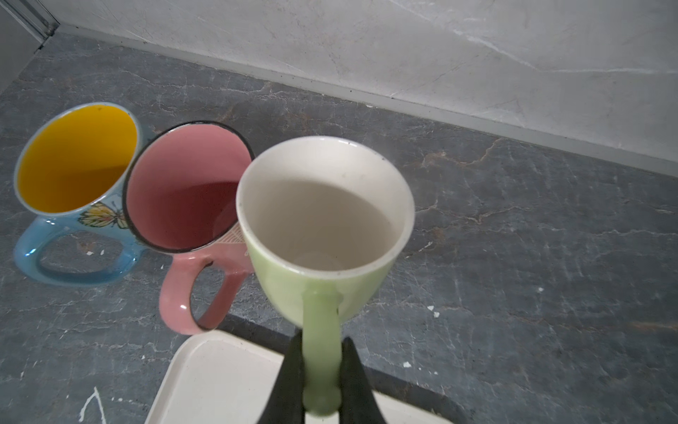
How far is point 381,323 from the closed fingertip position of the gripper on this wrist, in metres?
0.151

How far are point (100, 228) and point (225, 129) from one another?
4.55 inches

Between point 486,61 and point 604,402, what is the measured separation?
1.037 ft

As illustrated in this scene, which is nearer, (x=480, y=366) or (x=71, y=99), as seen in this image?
(x=480, y=366)

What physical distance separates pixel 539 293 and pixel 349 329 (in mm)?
190

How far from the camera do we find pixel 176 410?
0.686ft

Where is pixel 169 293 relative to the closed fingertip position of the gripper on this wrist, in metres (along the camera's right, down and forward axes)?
(-0.091, -0.007, 0.042)

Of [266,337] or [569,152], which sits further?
[569,152]

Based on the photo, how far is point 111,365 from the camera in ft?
0.736

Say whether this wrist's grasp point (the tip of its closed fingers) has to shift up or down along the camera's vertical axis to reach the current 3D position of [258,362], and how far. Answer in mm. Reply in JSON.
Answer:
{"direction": "down", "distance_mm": 78}

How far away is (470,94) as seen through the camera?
0.964 ft

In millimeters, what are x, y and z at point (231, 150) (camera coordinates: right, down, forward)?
(-69, -42, 171)

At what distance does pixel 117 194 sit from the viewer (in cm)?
15.7

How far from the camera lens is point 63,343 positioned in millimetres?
232

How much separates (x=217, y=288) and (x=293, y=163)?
177 mm

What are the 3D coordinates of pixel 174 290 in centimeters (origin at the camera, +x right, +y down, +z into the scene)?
(-8.8, 4.2, 13.7)

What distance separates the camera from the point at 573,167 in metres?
0.274

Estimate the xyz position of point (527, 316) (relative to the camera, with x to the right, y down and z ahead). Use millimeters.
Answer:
(192, 93, 227)

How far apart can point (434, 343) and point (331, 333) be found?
18.6 cm

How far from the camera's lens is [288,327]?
23.0 centimetres

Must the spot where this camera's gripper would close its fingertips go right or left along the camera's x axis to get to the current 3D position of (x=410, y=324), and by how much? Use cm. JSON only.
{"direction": "right", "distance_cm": 8.0}

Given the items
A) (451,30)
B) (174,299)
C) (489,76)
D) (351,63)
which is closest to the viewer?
(174,299)

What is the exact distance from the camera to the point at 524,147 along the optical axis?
0.934 feet

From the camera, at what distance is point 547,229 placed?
252 millimetres

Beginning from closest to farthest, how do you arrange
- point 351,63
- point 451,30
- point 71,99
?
point 451,30 → point 351,63 → point 71,99

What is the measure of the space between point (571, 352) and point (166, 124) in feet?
1.639

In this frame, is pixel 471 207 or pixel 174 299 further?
pixel 471 207
